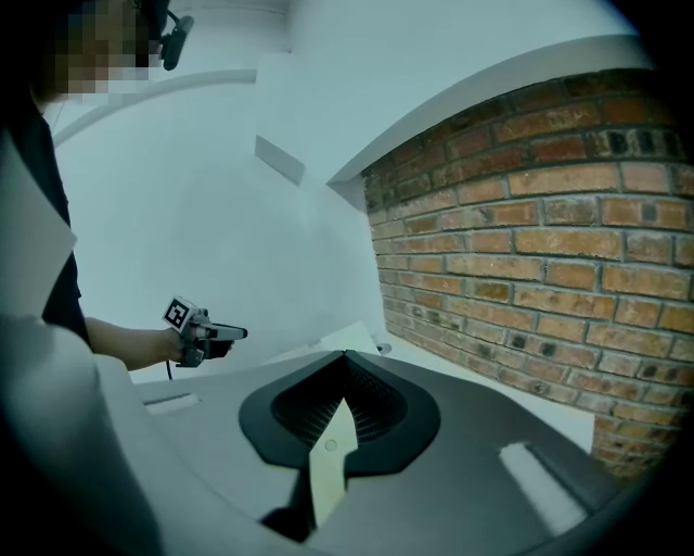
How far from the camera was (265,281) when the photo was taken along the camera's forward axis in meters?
0.62

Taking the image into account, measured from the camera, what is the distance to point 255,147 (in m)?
0.49

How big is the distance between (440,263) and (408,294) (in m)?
0.18

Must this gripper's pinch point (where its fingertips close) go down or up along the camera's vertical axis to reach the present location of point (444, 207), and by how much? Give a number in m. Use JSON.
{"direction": "up", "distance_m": 0.217}

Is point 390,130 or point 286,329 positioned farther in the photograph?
point 286,329

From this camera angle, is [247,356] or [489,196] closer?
[489,196]

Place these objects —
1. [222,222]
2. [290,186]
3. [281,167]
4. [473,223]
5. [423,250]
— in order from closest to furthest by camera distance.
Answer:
[473,223] → [423,250] → [222,222] → [281,167] → [290,186]

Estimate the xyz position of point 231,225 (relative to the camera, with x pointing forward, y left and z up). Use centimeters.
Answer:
(55.0, 45.8, 18.1)

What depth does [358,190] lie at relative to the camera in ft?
2.01

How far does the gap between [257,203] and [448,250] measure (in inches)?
27.47

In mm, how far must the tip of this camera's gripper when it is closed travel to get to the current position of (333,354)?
7

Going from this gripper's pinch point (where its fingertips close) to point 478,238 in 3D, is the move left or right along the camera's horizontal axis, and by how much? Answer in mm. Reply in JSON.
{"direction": "right", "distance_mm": 312}

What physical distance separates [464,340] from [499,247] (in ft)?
0.93

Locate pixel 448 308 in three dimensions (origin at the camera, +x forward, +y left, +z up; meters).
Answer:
(0.432, -0.296, -0.111)

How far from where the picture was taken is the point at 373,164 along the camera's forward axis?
1.745 ft

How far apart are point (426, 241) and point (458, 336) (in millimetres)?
299

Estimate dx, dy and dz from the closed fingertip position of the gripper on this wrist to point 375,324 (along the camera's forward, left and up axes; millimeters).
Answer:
(606, -131, -185)

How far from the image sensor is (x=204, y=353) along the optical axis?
284 mm

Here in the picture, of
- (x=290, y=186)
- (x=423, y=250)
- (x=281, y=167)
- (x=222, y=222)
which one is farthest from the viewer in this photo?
(x=290, y=186)

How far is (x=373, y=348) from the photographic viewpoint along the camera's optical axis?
18.23 inches

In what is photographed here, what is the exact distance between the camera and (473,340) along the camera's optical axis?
374 millimetres

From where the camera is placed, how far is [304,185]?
604 millimetres

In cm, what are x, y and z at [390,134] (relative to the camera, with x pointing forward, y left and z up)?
(29.9, -9.7, 31.0)

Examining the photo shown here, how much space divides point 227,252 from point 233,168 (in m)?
0.35

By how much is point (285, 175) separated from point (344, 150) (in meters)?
0.34

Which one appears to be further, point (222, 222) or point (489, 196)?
point (222, 222)

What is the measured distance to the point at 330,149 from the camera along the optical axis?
46.7cm
